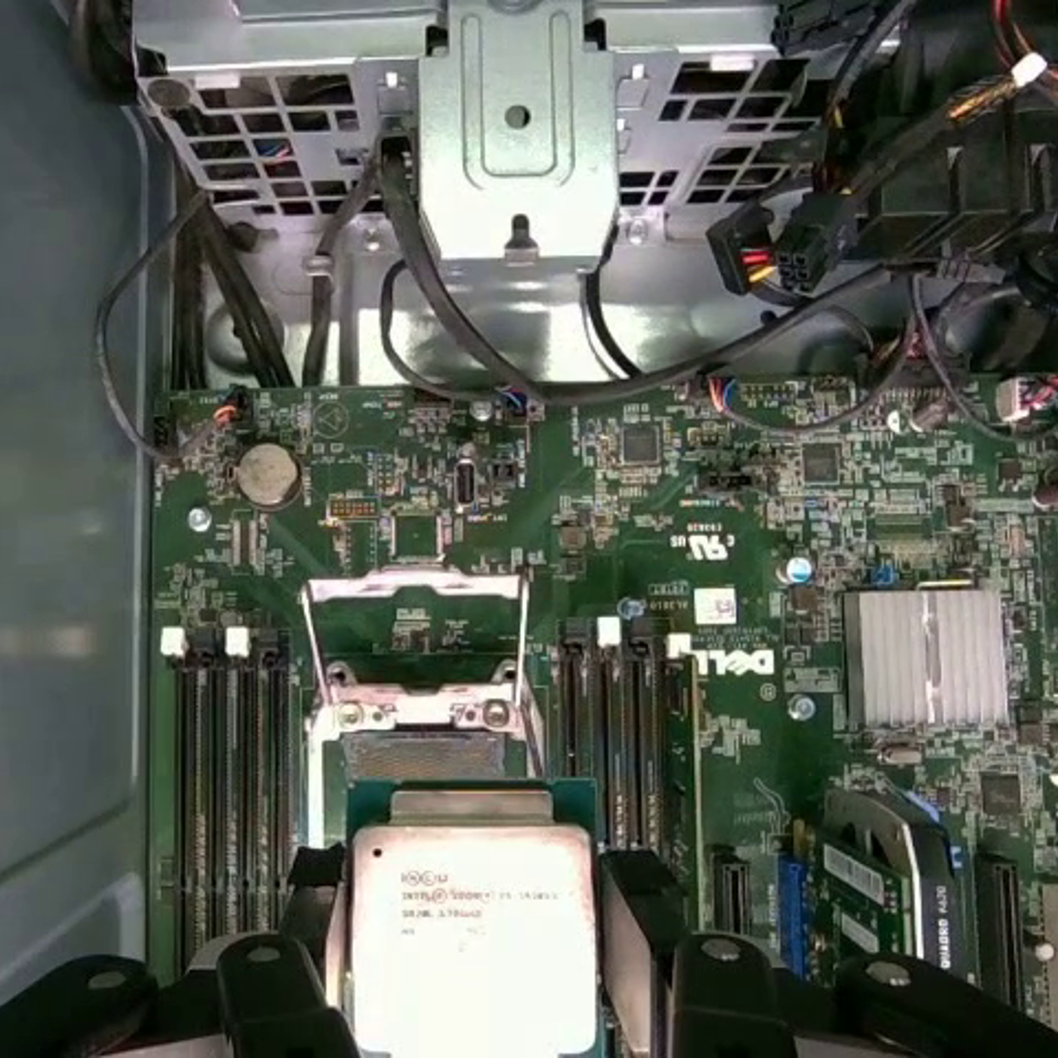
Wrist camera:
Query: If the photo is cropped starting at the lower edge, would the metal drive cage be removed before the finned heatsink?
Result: No
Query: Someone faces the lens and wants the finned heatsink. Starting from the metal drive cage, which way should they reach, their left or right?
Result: Left
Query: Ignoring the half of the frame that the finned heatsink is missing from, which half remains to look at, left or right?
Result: Right
